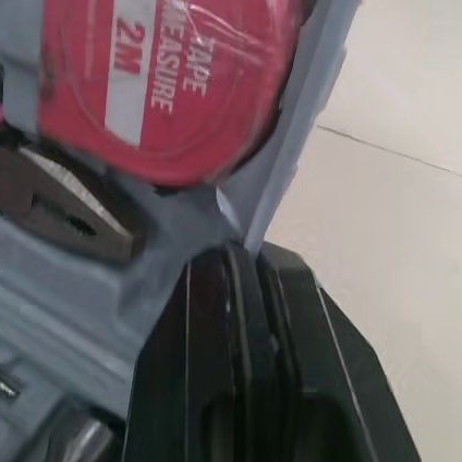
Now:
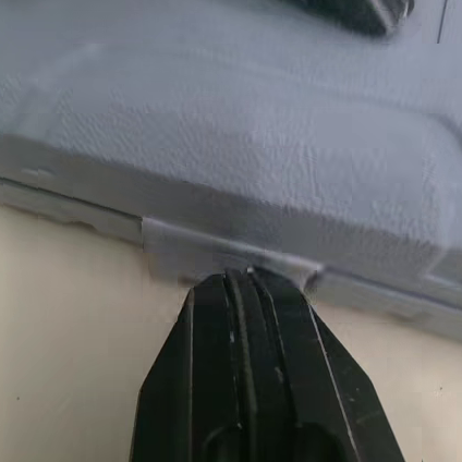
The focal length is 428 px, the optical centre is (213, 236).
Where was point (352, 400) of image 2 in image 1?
on the gripper
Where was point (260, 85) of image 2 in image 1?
out of view
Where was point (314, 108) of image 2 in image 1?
out of view
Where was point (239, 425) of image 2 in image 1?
on the gripper
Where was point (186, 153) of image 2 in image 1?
out of view
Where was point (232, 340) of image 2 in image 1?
on the gripper
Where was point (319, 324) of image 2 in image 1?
on the gripper
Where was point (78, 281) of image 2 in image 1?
out of view
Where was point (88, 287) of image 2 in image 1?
out of view
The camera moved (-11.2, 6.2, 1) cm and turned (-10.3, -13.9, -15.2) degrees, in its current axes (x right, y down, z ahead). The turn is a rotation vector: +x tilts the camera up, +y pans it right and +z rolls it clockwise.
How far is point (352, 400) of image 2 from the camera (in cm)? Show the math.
Match in image 1: it moves with the camera, so can't triangulate
Estimated depth ≈ 5.9 cm
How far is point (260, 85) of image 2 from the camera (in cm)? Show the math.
Match in image 1: out of view, so can't triangulate
Estimated depth ≈ 8.2 cm
